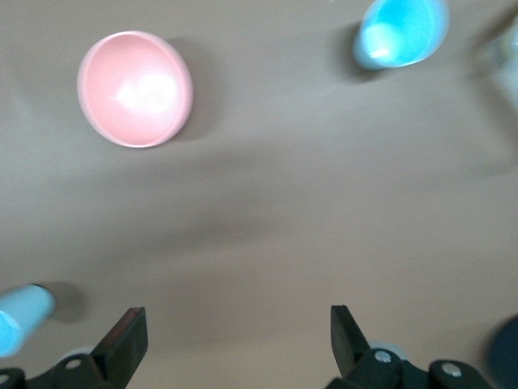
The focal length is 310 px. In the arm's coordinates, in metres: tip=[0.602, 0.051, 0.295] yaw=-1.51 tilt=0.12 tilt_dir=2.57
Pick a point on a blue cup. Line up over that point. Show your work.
Blue cup: at (401, 32)
Where the gripper would land: (266, 193)
Offset right in the image ~ 0.166 m
Offset up in the image ~ 0.203 m
Image right, in the arm's axes = (cos(yaw), sin(yaw)) = (cos(-1.51), sin(-1.51)) = (0.061, -0.998)
Image up, in the arm's axes = (-sin(yaw), cos(yaw)) = (0.998, 0.061)
Move = offset right * image right + offset up * image up = 0.166 * (0.061, -0.998) + 0.203 * (0.998, 0.061) = (0.213, -0.153) m
Goal = tip + move = (0.602, 0.051) + (0.213, -0.153) = (0.815, -0.102) m
Length of the move = sqrt(0.213**2 + (-0.153)**2) = 0.262 m
Already lined up (within 0.02 m)? 0.262 >= 0.02, so no
